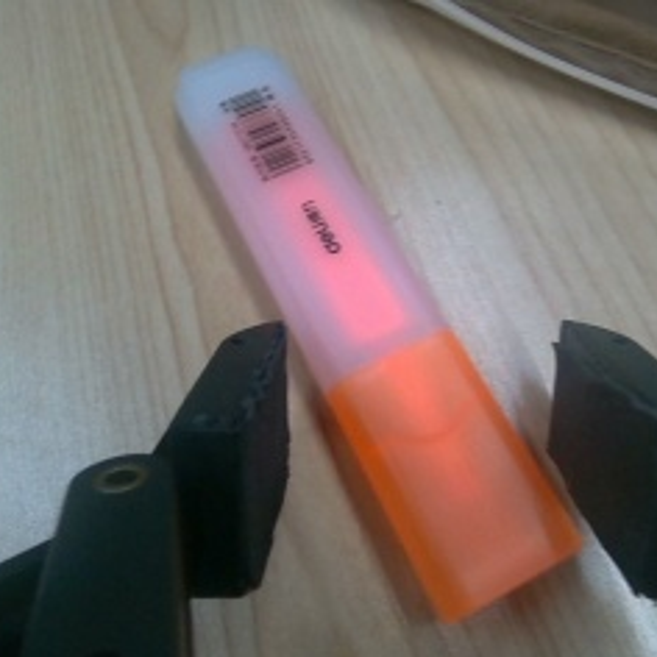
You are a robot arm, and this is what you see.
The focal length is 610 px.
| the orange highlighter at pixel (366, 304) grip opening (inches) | 1 |
